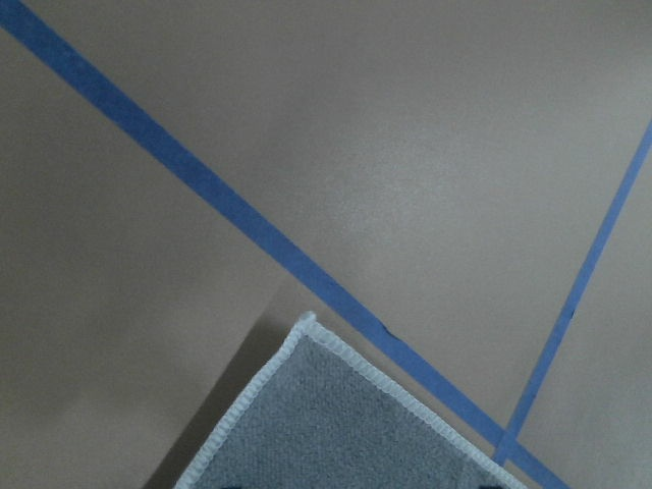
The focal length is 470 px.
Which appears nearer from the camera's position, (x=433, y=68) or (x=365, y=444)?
(x=365, y=444)

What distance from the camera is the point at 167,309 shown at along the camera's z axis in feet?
0.565

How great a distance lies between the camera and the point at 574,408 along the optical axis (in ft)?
0.892

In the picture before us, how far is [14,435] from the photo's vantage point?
0.493 feet

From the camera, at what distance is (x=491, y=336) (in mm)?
244

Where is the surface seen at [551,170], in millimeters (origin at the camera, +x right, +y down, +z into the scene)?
(128, -43, 267)

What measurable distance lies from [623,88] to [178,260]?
0.964 ft

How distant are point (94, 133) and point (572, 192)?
0.249m

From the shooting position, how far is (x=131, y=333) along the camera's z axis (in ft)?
0.547

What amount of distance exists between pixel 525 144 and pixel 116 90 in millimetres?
204

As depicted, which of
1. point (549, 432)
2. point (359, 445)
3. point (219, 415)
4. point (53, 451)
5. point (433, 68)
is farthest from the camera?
point (549, 432)

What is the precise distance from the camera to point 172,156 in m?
0.174

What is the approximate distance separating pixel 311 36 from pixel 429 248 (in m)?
0.109

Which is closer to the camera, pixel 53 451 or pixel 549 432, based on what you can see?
pixel 53 451

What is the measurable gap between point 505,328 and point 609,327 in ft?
0.289

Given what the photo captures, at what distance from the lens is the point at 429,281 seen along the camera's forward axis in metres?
0.226

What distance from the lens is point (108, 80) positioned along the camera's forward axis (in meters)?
0.165

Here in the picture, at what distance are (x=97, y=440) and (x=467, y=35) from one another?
243 millimetres

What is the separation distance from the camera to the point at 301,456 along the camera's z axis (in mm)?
193

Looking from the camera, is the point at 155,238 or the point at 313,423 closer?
the point at 155,238

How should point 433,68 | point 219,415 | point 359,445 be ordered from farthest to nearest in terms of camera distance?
point 433,68 > point 359,445 > point 219,415

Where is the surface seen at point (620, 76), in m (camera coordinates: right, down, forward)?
(0.187, -0.108, 0.298)

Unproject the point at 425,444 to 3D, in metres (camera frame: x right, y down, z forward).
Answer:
(0.047, 0.093, 0.222)
